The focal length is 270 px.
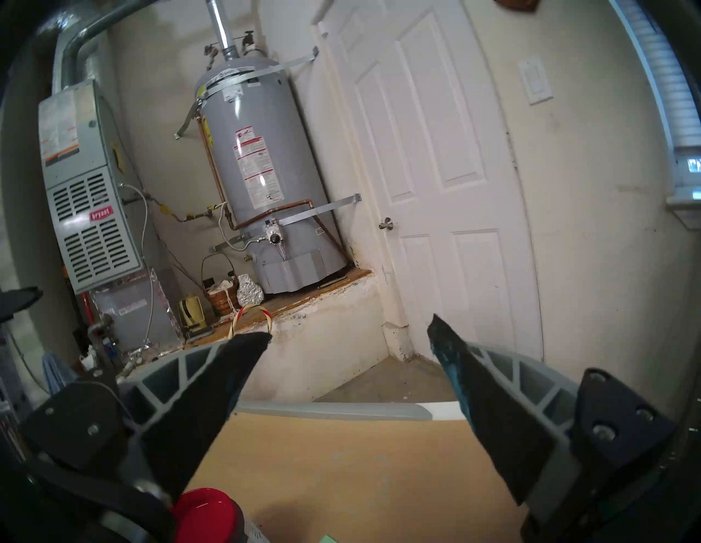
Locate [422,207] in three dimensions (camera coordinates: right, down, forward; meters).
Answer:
(0.338, -0.261, 1.175)

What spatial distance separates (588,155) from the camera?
53.6cm

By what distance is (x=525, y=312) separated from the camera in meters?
0.891

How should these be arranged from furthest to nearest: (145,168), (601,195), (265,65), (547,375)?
(145,168) > (265,65) > (601,195) > (547,375)

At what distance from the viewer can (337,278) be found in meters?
1.739

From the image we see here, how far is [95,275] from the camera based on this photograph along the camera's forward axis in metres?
1.043

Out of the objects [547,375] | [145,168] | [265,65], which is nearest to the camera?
[547,375]

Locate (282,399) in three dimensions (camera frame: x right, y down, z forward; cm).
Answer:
(-36.8, 75.9, 145.3)

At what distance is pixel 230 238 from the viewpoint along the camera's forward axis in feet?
6.476

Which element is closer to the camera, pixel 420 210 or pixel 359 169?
pixel 420 210

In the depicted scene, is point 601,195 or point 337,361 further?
point 337,361

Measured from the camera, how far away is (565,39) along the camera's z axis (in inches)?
17.75

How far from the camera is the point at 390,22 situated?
0.921 meters

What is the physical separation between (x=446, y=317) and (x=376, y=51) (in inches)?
49.90

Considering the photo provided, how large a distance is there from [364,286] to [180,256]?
1.330 meters

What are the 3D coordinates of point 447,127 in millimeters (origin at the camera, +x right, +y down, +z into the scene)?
(362, -500, 918)

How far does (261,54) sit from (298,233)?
1247 millimetres

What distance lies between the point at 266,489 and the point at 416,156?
116.8 cm

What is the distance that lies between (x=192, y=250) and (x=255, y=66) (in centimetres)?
129.8

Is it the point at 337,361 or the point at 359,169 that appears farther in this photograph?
the point at 337,361

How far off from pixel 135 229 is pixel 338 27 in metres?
1.414

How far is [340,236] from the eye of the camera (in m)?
1.933

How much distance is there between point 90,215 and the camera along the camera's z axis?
101.8 cm
